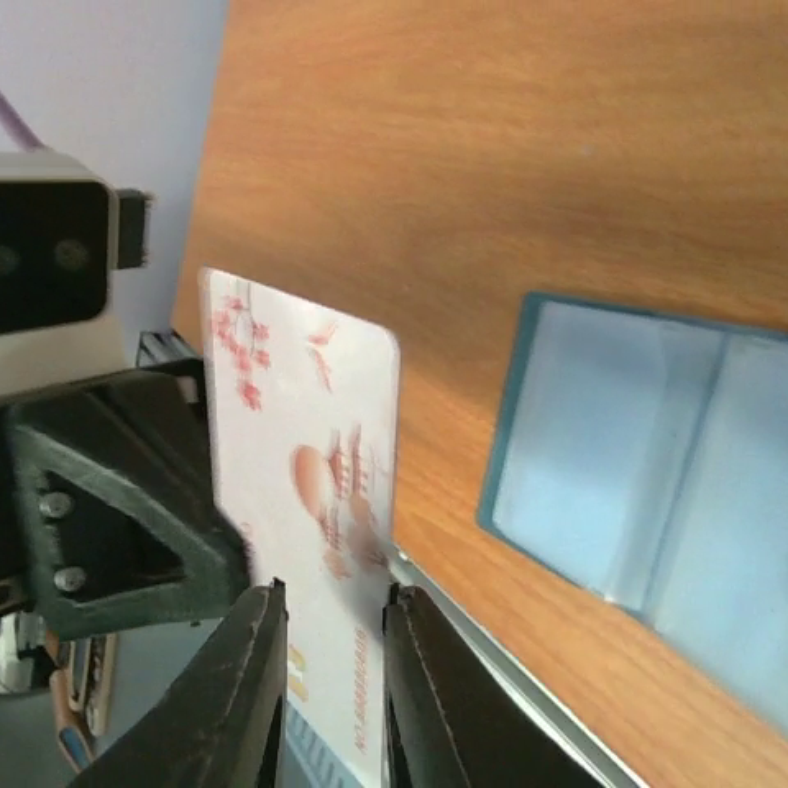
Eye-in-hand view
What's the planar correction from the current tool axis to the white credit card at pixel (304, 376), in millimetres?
5 millimetres left and 30 millimetres up.

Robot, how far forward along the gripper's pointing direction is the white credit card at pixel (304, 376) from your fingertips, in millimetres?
21 millimetres.

